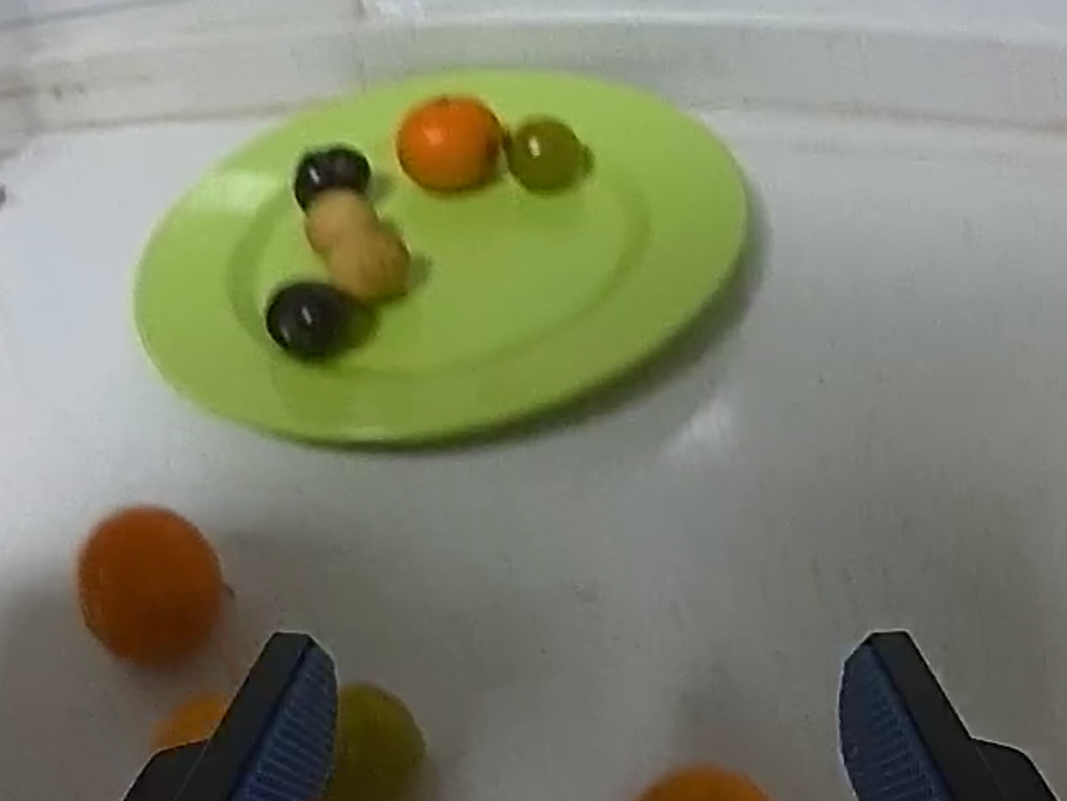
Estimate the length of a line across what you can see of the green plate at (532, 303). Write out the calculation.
Real size ~ 21.6 cm
Edges: (139, 332), (742, 181)
Size in the image = sqrt((742 - 139)**2 + (332 - 181)**2) = 622 px
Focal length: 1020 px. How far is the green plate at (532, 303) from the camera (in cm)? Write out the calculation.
Distance = focal length * real size / size in the image = 1020 * 21.6 / 622 = 35.4 cm
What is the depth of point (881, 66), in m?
0.408
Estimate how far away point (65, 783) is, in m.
0.219
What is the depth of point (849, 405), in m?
0.299
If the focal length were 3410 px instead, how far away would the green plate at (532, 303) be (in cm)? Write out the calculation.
Distance = focal length * real size / size in the image = 3410 * 21.6 / 622 = 118.4 cm
